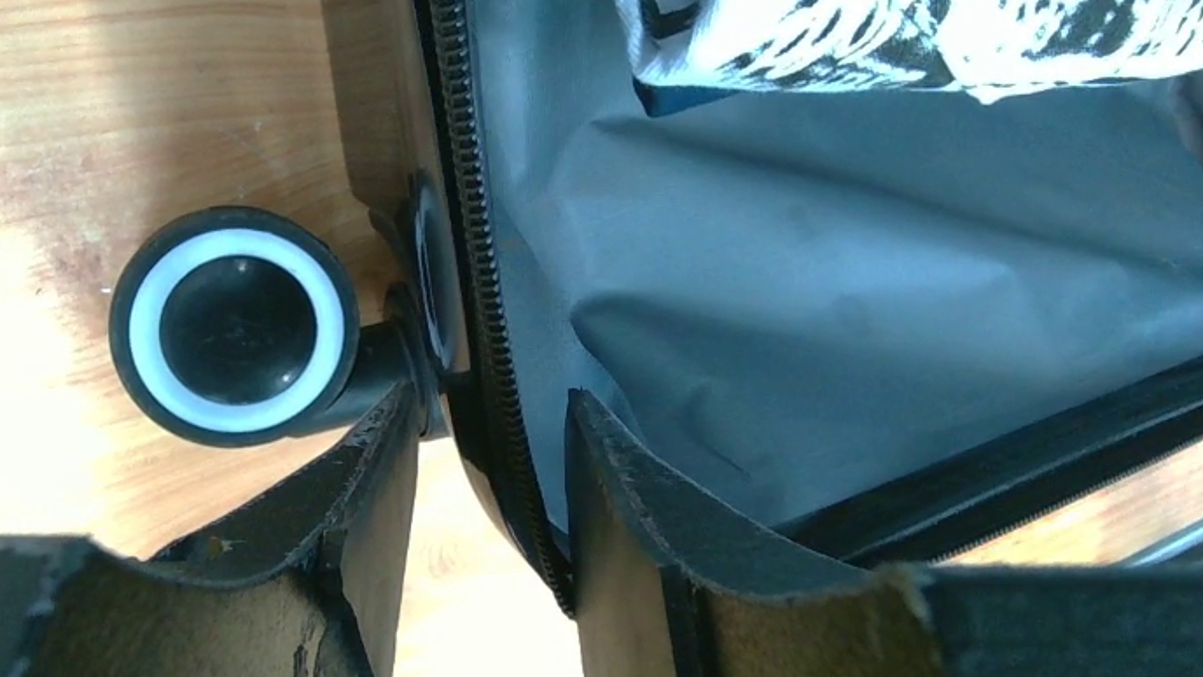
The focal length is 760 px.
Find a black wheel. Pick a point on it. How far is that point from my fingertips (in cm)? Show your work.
Where the fingertips would meet: pixel (490, 405), depth ~ 14.9 cm
Black wheel: pixel (235, 319), depth ~ 16.6 cm
Forward = object depth - fingertip depth = 16.6 - 14.9 = 1.7 cm
Right of the fingertips ~ -5.6 cm
Down from the fingertips ~ -1.7 cm
Total distance = sqrt(forward**2 + right**2 + down**2) = sqrt(1.7**2 + (-5.6)**2 + (-1.7)**2) = 6.1 cm
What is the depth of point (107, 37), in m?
0.184
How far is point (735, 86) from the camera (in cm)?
16.0
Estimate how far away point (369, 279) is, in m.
0.226
